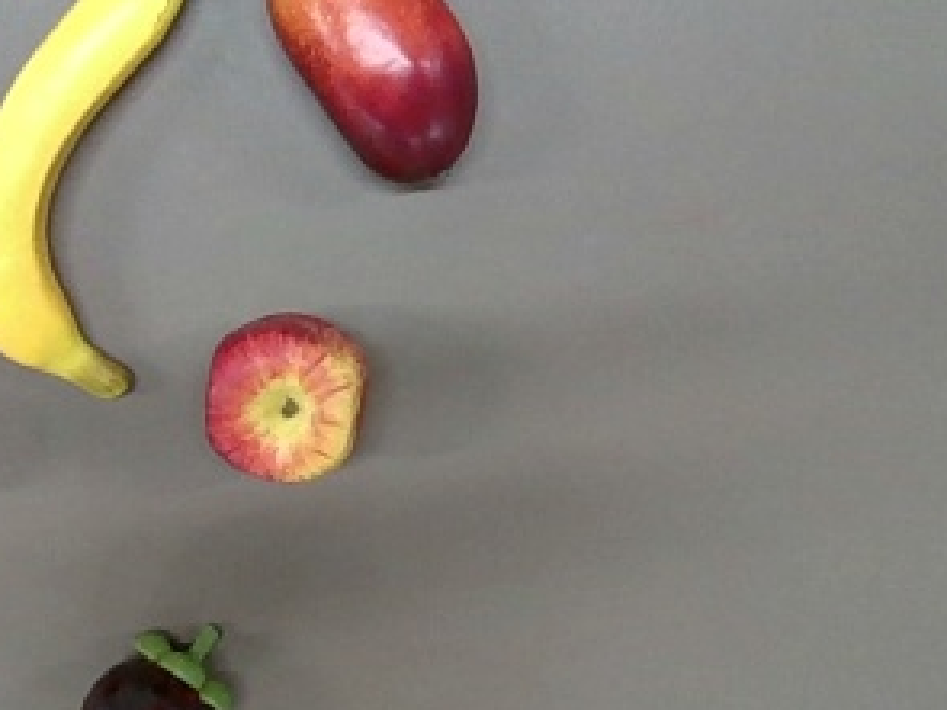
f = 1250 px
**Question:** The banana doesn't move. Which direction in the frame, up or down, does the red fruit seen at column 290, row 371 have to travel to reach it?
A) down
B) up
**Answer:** B

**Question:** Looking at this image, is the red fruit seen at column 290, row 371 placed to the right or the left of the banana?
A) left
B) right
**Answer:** B

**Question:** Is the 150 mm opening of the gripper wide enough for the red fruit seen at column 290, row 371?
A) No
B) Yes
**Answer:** B

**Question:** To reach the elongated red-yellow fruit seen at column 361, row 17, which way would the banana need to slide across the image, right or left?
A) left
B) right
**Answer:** B

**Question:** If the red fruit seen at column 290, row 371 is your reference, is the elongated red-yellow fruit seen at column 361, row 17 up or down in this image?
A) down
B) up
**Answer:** B

